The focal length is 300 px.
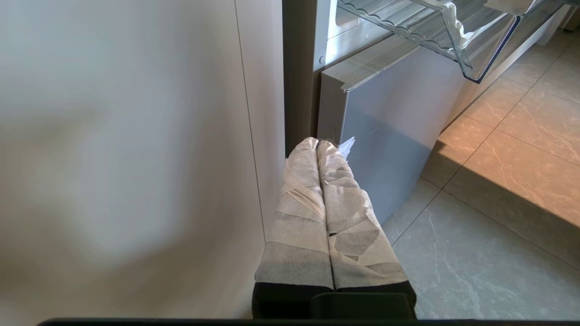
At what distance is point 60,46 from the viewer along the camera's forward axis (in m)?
0.221

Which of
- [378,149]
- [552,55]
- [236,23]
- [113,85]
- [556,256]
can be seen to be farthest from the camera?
[552,55]

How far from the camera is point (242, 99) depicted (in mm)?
382

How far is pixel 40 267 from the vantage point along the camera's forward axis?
12.20 inches

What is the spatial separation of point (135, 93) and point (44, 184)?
0.113 metres

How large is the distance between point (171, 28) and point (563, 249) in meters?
1.472

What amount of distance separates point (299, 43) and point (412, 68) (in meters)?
0.227

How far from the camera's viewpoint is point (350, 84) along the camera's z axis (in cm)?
40.5

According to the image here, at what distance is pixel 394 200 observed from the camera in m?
1.044

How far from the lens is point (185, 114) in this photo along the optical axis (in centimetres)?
33.3

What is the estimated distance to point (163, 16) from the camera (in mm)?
260

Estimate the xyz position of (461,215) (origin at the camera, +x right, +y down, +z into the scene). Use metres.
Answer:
(0.705, 0.204, 1.198)

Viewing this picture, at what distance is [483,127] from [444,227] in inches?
28.65

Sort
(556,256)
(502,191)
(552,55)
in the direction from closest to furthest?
1. (556,256)
2. (502,191)
3. (552,55)

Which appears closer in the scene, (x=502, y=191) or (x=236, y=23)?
(x=236, y=23)

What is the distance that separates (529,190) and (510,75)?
982 millimetres

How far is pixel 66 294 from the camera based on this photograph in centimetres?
35.5

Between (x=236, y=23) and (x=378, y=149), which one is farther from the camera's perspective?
(x=378, y=149)

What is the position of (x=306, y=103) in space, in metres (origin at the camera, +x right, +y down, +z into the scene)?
(0.029, -0.097, 0.470)

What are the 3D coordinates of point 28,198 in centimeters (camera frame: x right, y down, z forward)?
(-22.8, 3.0, 26.4)

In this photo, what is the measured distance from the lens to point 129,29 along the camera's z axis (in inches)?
9.72

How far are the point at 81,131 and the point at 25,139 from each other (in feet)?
0.125

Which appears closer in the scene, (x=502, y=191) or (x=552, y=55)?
(x=502, y=191)
